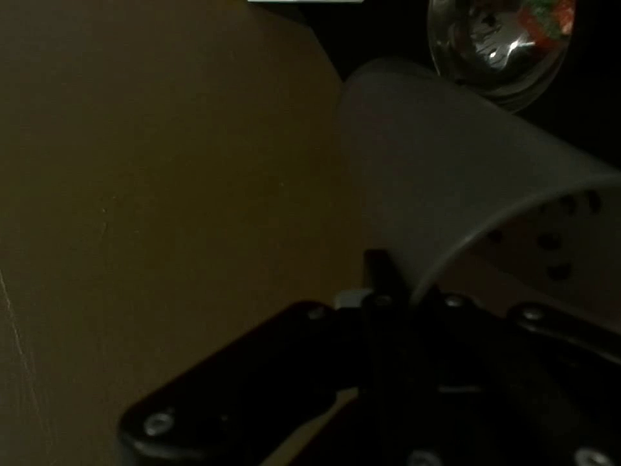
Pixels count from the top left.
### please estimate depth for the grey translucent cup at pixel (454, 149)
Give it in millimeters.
Its depth is about 149 millimeters.

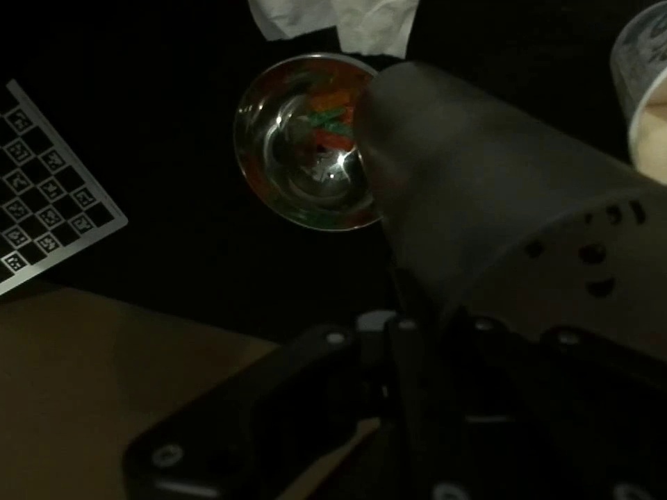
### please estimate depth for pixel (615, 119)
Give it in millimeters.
Its depth is about 343 millimeters.

